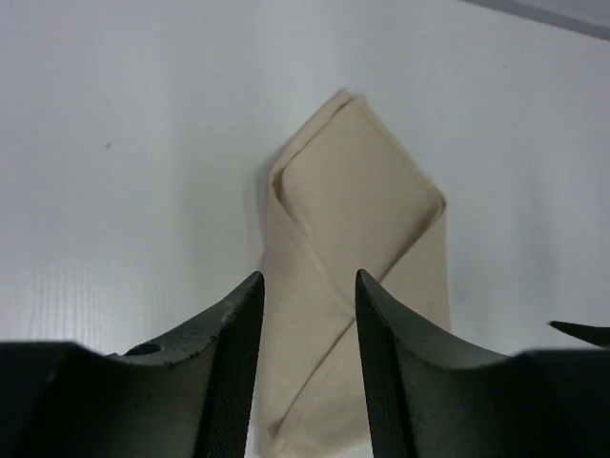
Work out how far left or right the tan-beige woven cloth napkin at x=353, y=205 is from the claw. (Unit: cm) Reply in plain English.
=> The lateral shift required before the jaws line up with the tan-beige woven cloth napkin at x=353, y=205 is 4.7 cm right.
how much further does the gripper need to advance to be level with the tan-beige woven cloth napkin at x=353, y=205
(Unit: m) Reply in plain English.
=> The along-axis distance from the fingertips to the tan-beige woven cloth napkin at x=353, y=205 works out to 0.188 m.
